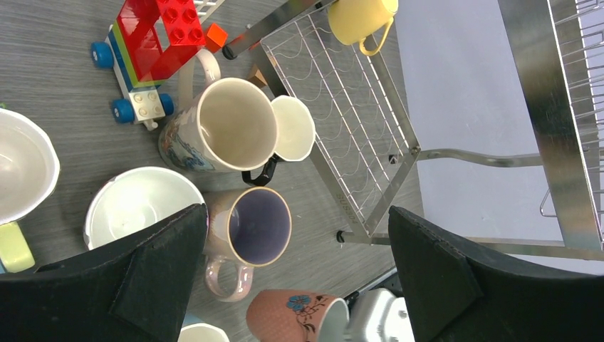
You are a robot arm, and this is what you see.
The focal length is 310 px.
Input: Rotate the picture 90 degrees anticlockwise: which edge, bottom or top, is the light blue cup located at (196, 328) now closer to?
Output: Bottom.
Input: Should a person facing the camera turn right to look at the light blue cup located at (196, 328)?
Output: Yes.
